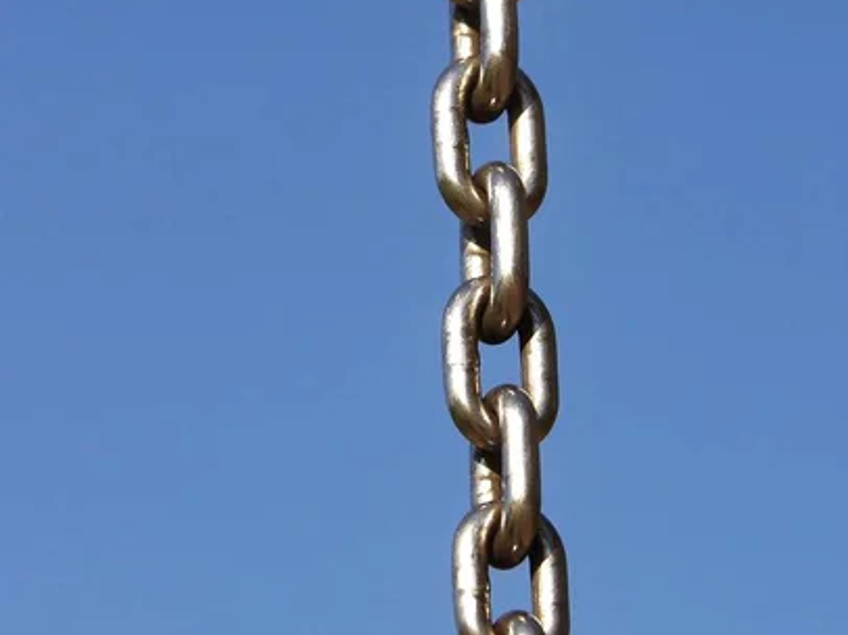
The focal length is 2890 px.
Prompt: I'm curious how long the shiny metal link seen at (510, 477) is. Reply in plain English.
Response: The true length of the shiny metal link seen at (510, 477), not its pixel size, is 4.5 cm.

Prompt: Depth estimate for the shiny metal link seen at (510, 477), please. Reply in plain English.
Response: The distance from the camera to the shiny metal link seen at (510, 477) is 70.0 cm.

